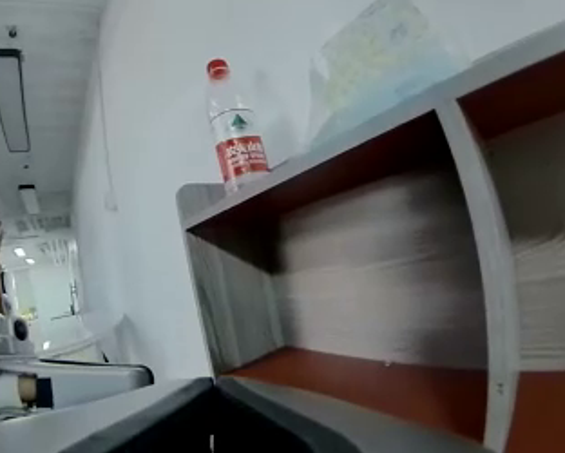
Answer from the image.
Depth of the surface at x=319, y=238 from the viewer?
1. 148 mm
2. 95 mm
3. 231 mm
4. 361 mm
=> 4
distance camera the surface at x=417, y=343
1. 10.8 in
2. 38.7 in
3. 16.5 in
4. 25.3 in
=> 1
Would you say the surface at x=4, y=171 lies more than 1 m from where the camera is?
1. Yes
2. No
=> 1
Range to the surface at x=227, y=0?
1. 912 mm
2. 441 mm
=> 2
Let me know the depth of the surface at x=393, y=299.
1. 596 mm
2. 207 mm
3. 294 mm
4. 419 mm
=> 3
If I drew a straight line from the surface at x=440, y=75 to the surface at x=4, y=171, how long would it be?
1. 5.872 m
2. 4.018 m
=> 2
